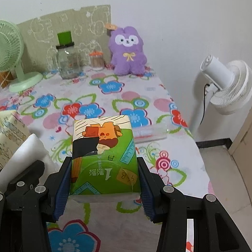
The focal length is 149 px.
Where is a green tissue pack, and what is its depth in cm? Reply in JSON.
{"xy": [102, 158], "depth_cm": 10.6}
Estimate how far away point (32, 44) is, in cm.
58.2
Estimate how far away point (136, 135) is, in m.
0.27
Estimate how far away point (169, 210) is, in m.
0.06
